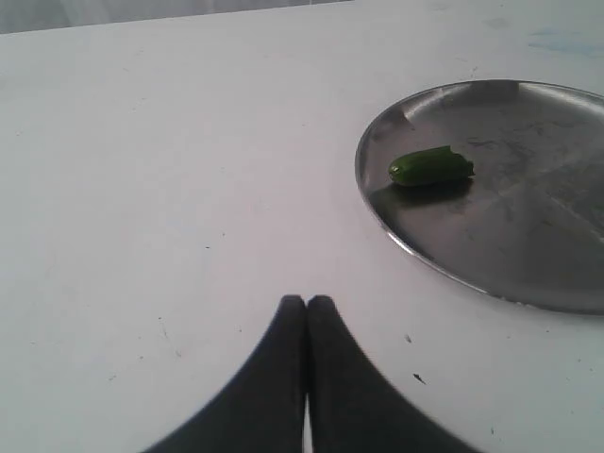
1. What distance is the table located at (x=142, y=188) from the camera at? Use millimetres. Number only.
369
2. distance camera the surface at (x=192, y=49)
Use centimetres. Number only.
59.0
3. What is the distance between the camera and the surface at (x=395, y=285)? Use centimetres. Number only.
28.2
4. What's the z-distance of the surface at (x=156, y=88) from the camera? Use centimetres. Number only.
50.9
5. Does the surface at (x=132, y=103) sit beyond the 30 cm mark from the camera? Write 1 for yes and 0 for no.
1
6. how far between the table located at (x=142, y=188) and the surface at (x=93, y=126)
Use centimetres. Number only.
12.5
